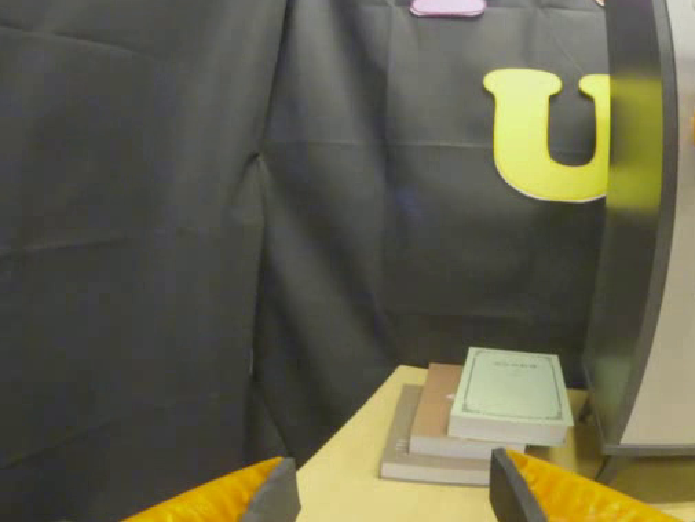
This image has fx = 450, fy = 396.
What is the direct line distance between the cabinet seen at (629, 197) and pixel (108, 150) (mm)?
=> Approximately 874 mm.
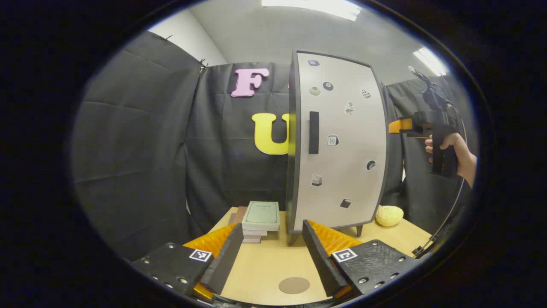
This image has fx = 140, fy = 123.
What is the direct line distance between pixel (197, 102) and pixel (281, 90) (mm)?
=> Approximately 699 mm.
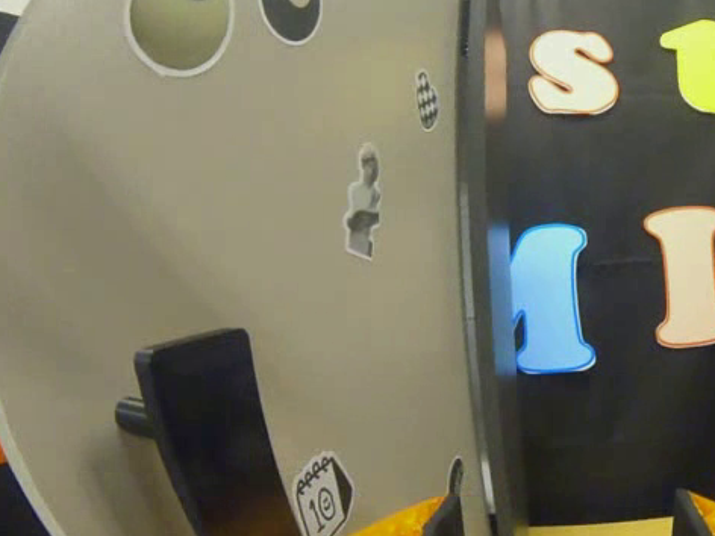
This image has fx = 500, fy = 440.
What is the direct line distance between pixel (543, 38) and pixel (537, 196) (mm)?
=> Approximately 135 mm.
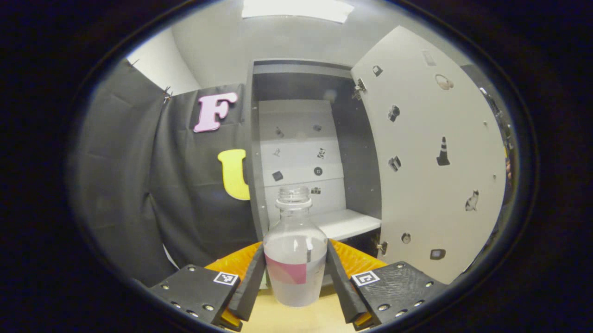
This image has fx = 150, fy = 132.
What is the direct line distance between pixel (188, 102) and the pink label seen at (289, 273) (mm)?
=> Approximately 1293 mm.
